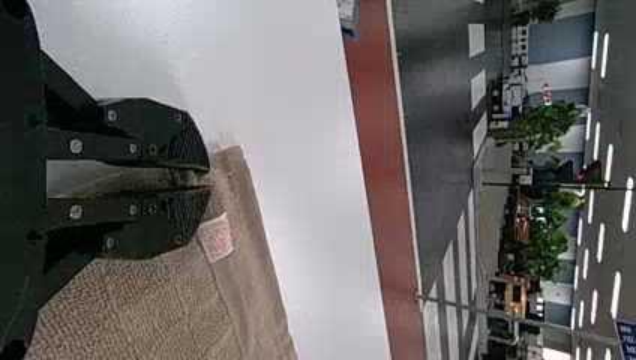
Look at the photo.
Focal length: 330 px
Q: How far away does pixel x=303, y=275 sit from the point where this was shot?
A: 1.0 feet
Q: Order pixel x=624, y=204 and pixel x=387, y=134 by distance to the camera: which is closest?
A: pixel x=387, y=134
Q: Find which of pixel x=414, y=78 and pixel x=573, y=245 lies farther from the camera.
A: pixel x=573, y=245
